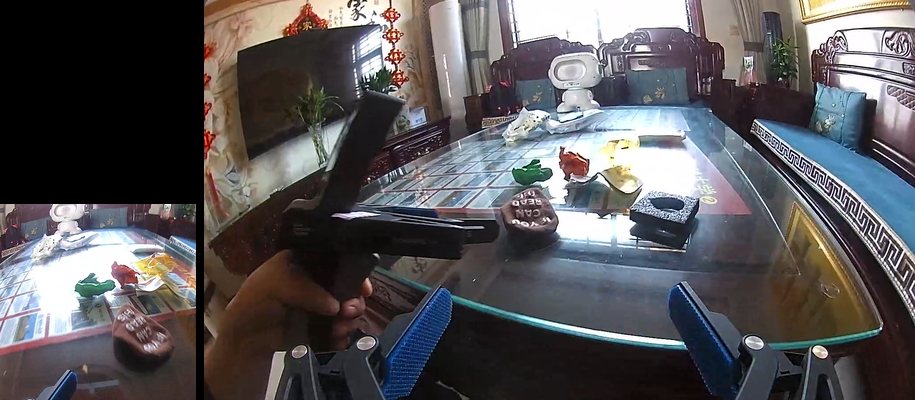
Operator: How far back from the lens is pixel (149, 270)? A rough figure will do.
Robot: about 305 mm
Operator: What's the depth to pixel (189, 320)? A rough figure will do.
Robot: about 209 mm
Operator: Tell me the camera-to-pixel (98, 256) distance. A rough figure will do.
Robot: about 497 mm
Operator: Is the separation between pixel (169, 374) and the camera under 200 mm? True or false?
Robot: true
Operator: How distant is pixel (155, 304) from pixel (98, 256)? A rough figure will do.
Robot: about 310 mm
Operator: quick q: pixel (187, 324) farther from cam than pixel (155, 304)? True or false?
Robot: false
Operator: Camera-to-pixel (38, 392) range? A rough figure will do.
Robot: about 138 mm
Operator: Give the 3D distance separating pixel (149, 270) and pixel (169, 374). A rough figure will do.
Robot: about 226 mm
